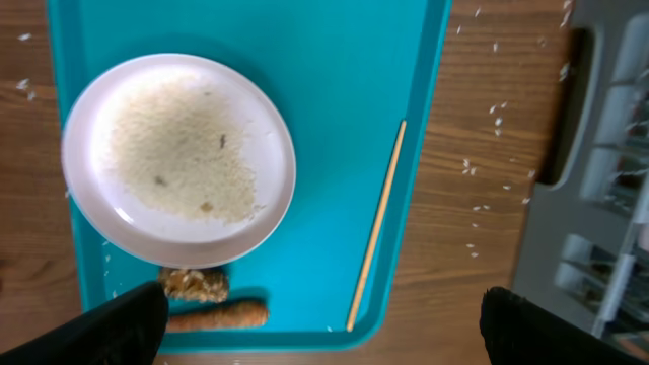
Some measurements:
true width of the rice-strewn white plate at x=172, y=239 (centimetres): 19
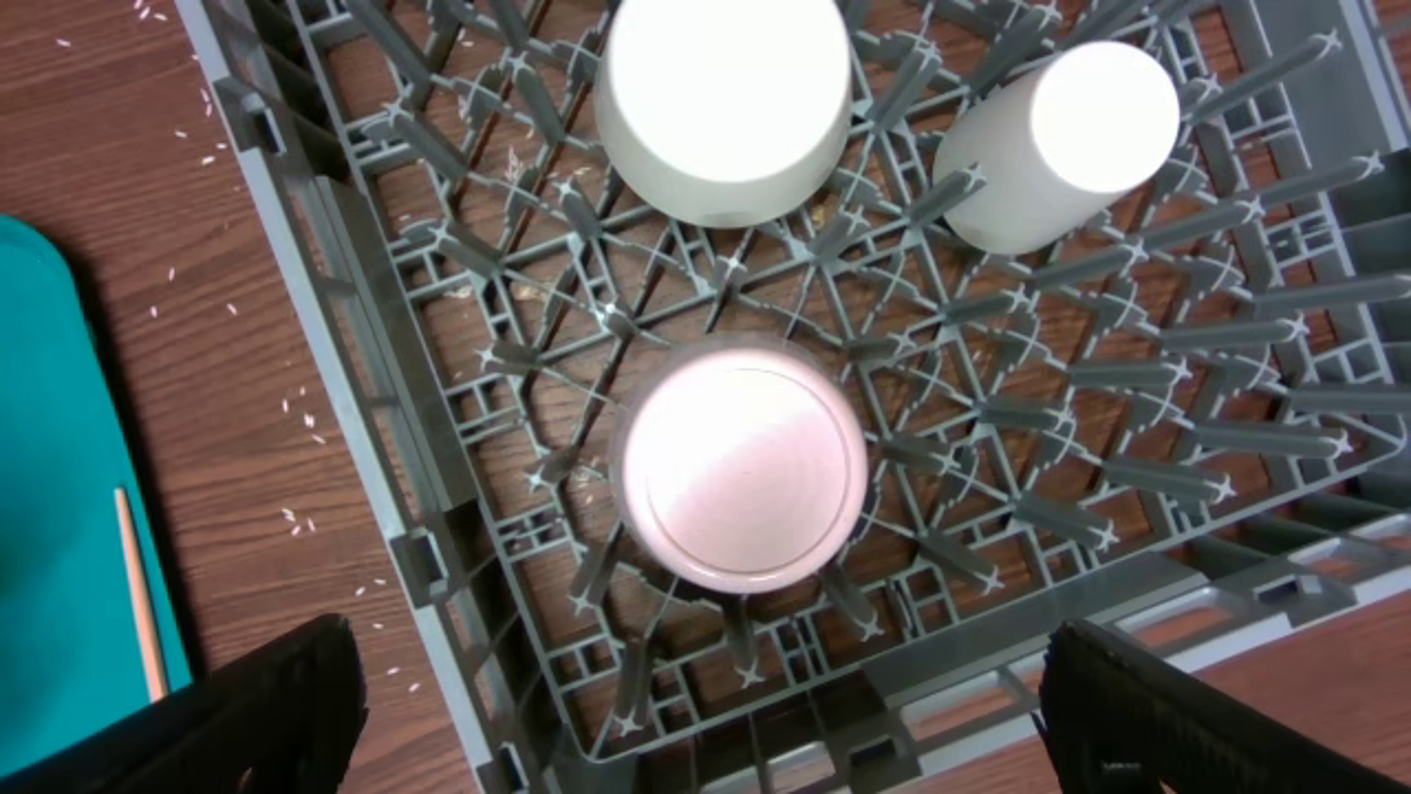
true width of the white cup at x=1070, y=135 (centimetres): 6
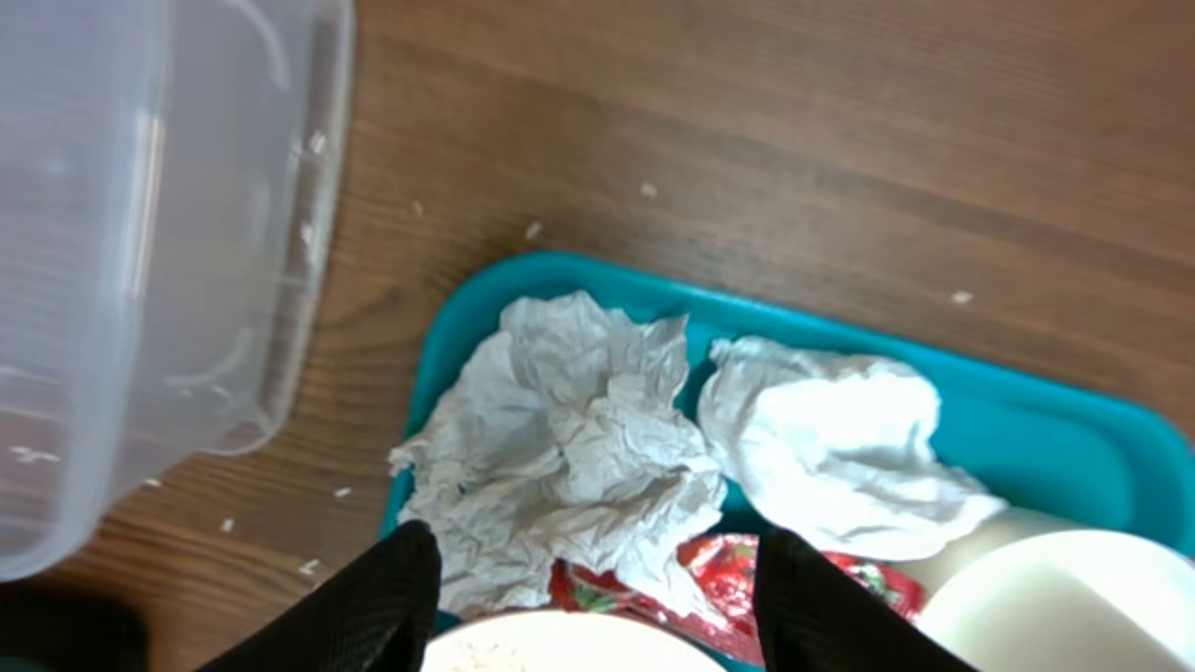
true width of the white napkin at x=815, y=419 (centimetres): 7
